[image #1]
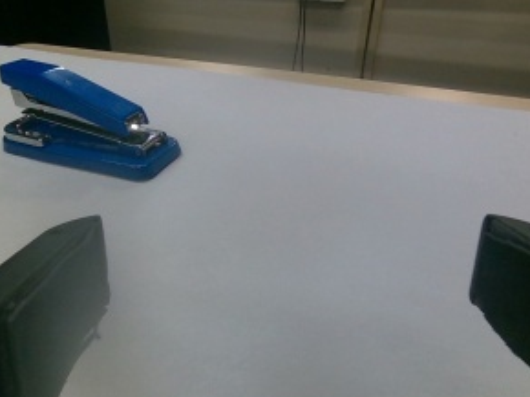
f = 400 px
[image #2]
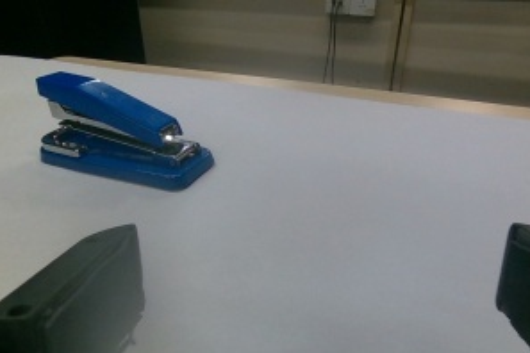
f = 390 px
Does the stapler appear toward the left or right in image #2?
left
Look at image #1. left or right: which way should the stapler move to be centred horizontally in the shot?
right
